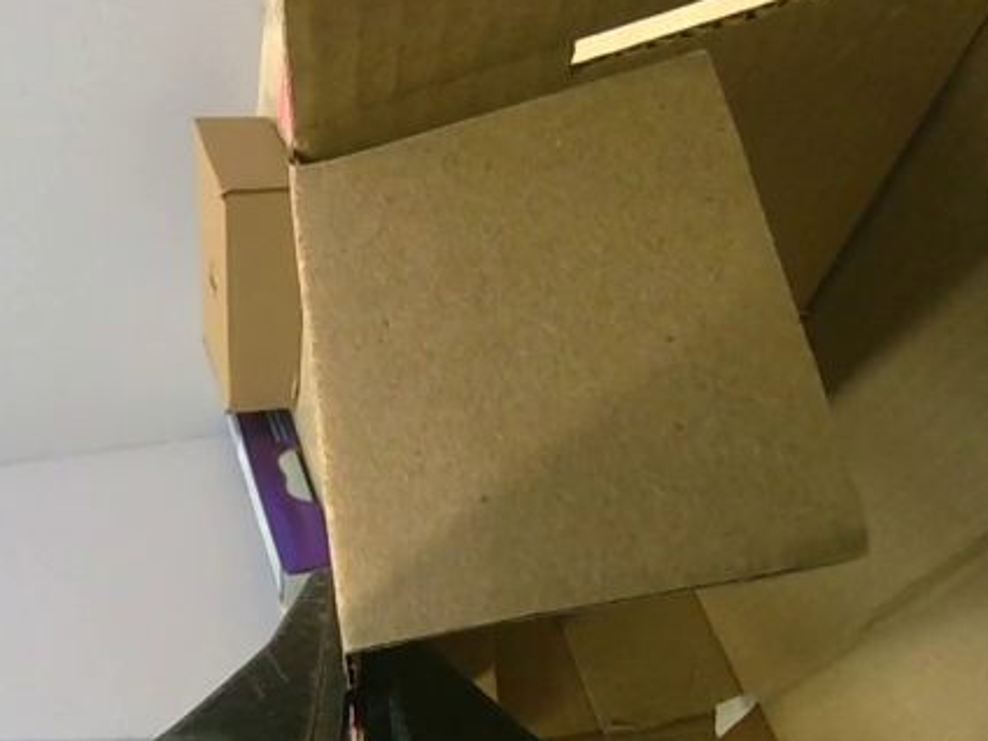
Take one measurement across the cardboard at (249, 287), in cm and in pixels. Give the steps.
Real size ≈ 19.3 cm
Endpoints: (244, 120), (254, 409)
Apparent size = √((254 − 244)² + (409 − 120)²) = 289 px
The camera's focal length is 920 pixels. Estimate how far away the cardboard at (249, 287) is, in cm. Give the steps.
Depth = focal length × real size ÷ apparent size = 920 × 19.3 ÷ 289 = 61.4 cm
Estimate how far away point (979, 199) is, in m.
0.149
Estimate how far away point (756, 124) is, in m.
0.138
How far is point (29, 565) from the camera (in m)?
0.925
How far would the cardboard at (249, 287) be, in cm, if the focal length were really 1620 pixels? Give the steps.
Depth = focal length × real size ÷ apparent size = 1620 × 19.3 ÷ 289 = 108.2 cm
